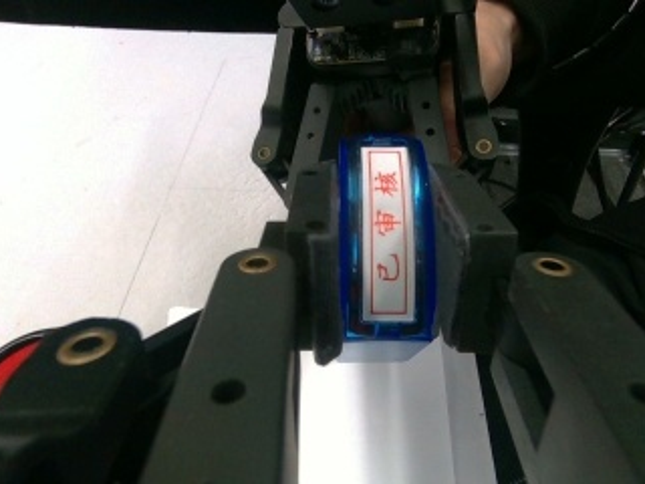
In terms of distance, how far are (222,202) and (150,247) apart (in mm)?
57

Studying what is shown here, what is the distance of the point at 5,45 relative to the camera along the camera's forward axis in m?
0.46

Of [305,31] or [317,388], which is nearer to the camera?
[305,31]

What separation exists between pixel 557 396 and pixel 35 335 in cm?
25.1

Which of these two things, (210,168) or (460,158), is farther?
(210,168)

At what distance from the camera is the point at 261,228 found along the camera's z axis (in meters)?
0.29

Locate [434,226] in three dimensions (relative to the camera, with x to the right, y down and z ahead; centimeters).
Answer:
(2.7, -0.4, 10.5)

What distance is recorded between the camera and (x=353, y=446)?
0.20 meters

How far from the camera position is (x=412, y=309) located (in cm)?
10.4

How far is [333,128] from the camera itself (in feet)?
0.56

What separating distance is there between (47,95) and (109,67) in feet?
0.21

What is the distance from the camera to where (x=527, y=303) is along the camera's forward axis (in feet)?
0.24

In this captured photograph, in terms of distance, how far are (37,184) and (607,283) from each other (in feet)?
1.31

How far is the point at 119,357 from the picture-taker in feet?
0.20

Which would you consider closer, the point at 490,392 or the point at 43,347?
the point at 43,347

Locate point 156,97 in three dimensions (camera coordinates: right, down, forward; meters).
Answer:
(-0.147, -0.129, 0.399)

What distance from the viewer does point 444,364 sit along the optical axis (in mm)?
231
